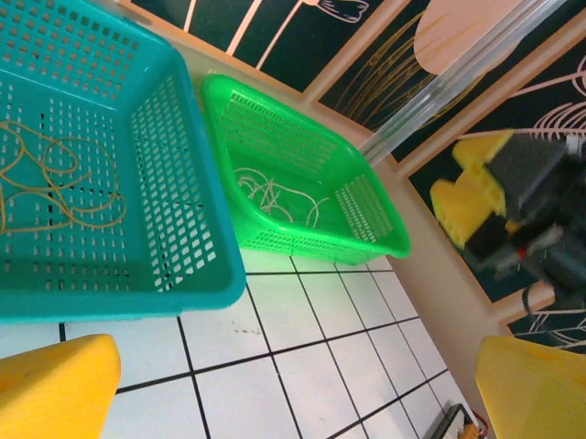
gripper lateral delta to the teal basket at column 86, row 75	23.9 cm left.
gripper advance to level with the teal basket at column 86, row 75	37.4 cm.
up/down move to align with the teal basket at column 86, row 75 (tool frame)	4.0 cm up.
